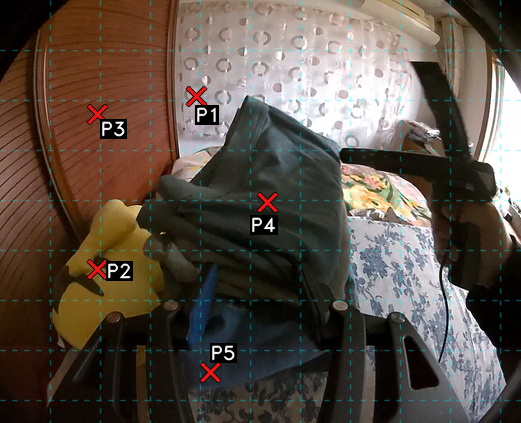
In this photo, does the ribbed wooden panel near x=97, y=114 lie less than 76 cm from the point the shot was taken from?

yes

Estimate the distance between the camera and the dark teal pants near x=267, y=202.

around 13.2 cm

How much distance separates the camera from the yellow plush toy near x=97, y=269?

around 25.3 cm

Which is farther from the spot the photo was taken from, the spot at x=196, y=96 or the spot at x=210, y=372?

the spot at x=196, y=96

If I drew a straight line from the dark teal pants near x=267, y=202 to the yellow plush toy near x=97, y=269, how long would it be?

around 31.2 cm

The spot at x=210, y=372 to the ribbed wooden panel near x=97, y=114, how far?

around 63.2 cm

